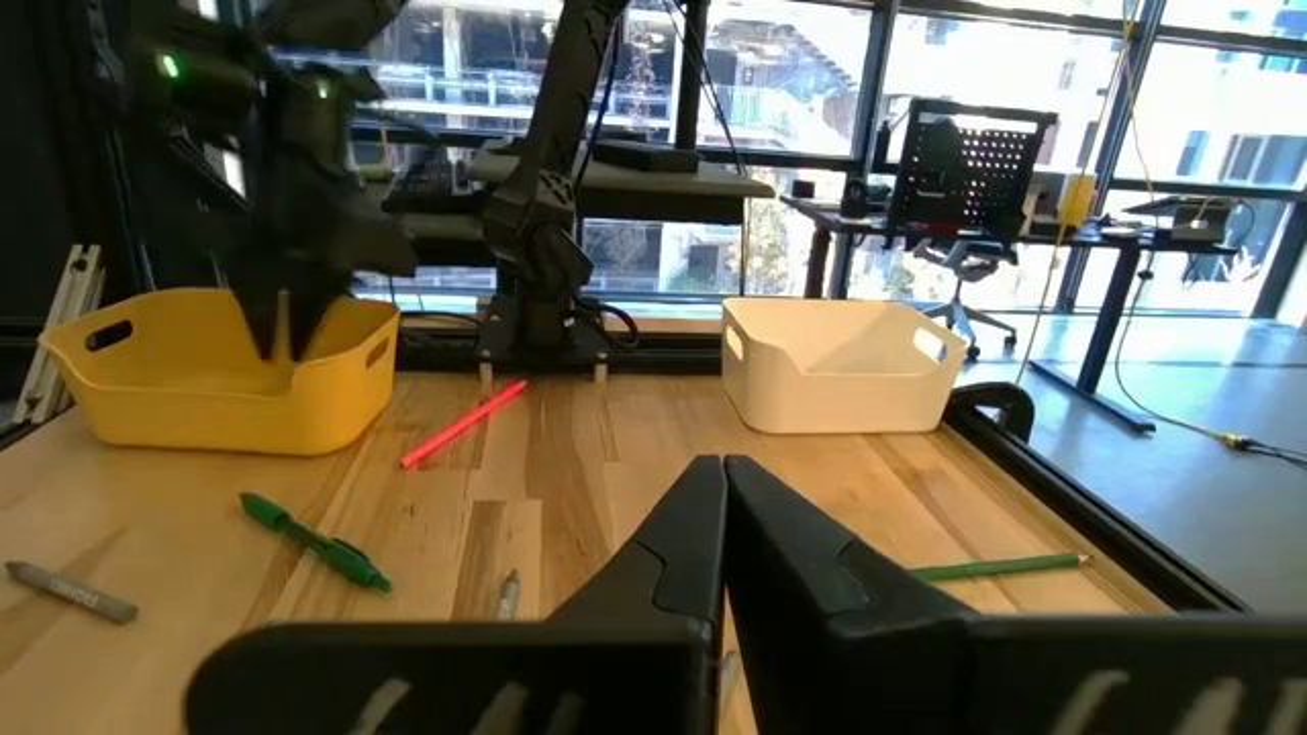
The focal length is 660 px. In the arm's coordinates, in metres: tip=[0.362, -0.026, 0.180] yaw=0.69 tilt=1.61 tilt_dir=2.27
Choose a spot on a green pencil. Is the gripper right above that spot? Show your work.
Green pencil: at (1065, 560)
Spot straight below the gripper: below the picture
Error right in the picture: about 0.254 m
Error up in the picture: about 0.254 m
Picture right, in the arm's axes = (cos(yaw), sin(yaw)) = (cos(0.69), sin(0.69)) = (0.771, 0.637)
Picture up, in the arm's axes = (-sin(yaw), cos(yaw)) = (-0.637, 0.771)
Move = error right * picture right + error up * picture up = 0.254 * (0.771, 0.637) + 0.254 * (-0.637, 0.771) = (0.034, 0.358) m
Target = tip + move = (0.362, -0.026) + (0.034, 0.358) = (0.396, 0.332) m
Distance to move = sqrt(0.034^2 + 0.358^2) = 0.360 m
Lined up (within 0.02 m)? 0.360 >= 0.02, so no
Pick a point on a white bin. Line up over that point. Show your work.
White bin: at (797, 370)
Spot straight below the gripper: below the picture
Error right in the picture: about 0.102 m
Error up in the picture: about 0.402 m
Picture right, in the arm's axes = (cos(yaw), sin(yaw)) = (cos(0.69), sin(0.69)) = (0.771, 0.637)
Picture up, in the arm's axes = (-sin(yaw), cos(yaw)) = (-0.637, 0.771)
Move = error right * picture right + error up * picture up = 0.102 * (0.771, 0.637) + 0.402 * (-0.637, 0.771) = (-0.177, 0.375) m
Target = tip + move = (0.362, -0.026) + (-0.177, 0.375) = (0.185, 0.349) m
Distance to move = sqrt((-0.177)^2 + 0.375^2) = 0.415 m
Lined up already (within 0.02 m)? 0.415 >= 0.02, so no
